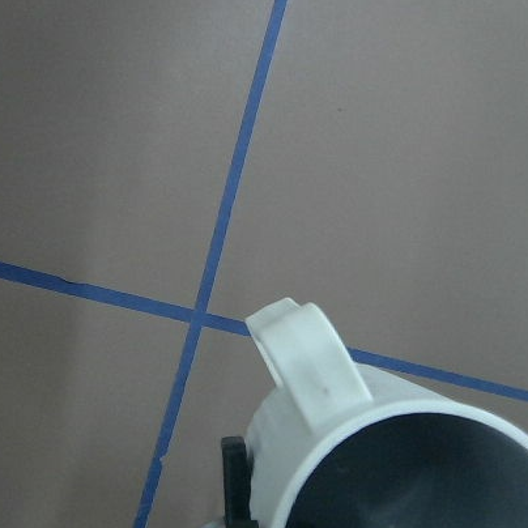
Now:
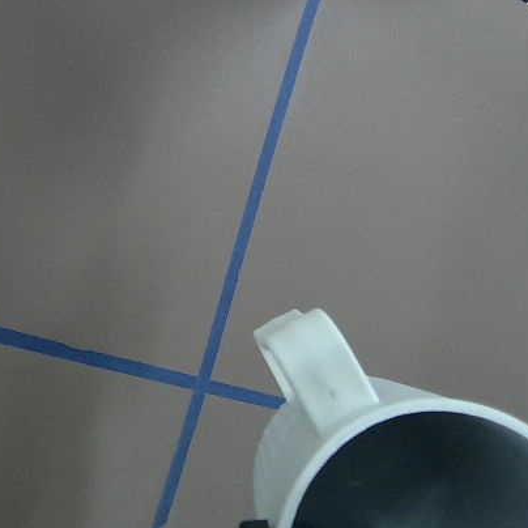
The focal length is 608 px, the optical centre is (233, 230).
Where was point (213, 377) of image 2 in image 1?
[209, 310]
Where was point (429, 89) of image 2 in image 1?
[417, 23]
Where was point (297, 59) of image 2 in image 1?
out of view
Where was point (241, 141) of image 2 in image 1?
[230, 74]
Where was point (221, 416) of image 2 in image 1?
[219, 348]
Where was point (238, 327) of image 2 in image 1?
[232, 262]
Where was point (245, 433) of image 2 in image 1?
[241, 365]
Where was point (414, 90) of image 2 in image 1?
[403, 25]
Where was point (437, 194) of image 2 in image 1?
[426, 129]
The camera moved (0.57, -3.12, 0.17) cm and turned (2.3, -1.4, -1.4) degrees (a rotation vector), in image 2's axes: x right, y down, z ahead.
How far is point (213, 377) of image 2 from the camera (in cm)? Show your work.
Same point in image 1: (209, 310)
Lens distortion: small
Corrected for the turn = (209, 310) rotated by (-2.3, 1.4, 1.4) degrees = (222, 334)
Shift in y = 334 − 377 = -43 px
Pixels from centre = 334 − 230 = 104 px
Depth = (focal length × move down − pixels from centre × move ahead) ÷ shift = (608 × (-3.12) − 104 × 0.17) ÷ (-43) = (-1896.96 − 17.68) ÷ (-43) = -1914.64 ÷ (-43) = 44.5 cm
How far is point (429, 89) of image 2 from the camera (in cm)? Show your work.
Same point in image 1: (417, 23)
Lens distortion: small
Corrected for the turn = (417, 23) rotated by (-2.3, 1.4, 1.4) degrees = (436, 53)
Shift in y = 53 − 89 = -36 px
Pixels from centre = 53 − 230 = -177 px
Depth = (focal length × move down − pixels from centre × move ahead) ÷ shift = (608 × (-3.12) − (-177) × 0.17) ÷ (-36) = (-1896.96 − (-30.09)) ÷ (-36) = -1866.87 ÷ (-36) = 51.9 cm
